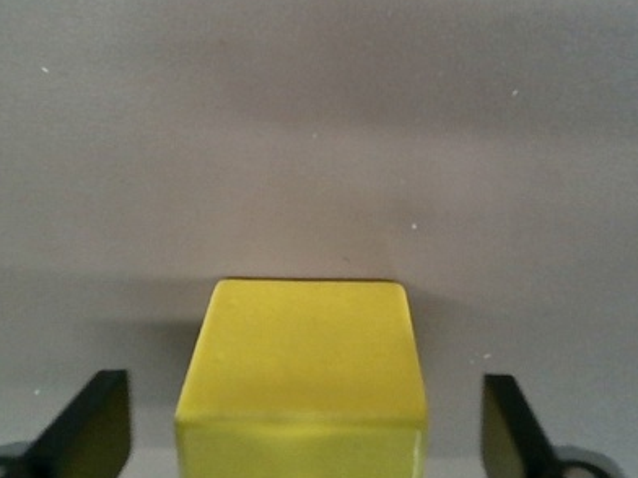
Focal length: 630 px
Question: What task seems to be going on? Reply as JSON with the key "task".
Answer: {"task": "picking up or placing a yellow block"}

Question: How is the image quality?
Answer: The image is somewhat soft and grainy, with dim, uneven lighting.

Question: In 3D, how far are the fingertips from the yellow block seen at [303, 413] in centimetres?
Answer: around 4.3 cm

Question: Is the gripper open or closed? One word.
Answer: Open

